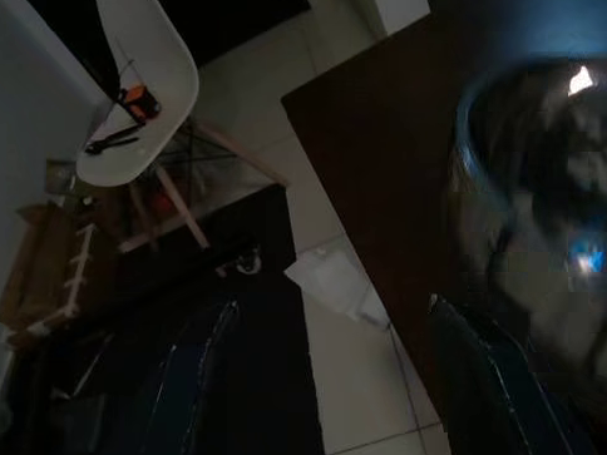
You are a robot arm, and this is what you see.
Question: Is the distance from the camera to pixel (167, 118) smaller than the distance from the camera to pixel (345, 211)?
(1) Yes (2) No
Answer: 2

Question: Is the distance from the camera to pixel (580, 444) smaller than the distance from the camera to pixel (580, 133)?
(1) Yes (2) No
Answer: 1

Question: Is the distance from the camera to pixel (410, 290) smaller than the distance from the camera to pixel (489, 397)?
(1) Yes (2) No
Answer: 2

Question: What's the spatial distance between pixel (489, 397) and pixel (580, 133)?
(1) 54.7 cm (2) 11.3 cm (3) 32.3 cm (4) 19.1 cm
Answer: 4

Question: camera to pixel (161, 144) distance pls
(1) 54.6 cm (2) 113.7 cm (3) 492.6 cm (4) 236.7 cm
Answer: 2

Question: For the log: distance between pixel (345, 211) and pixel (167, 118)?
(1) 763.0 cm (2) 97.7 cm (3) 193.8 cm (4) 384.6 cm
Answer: 2

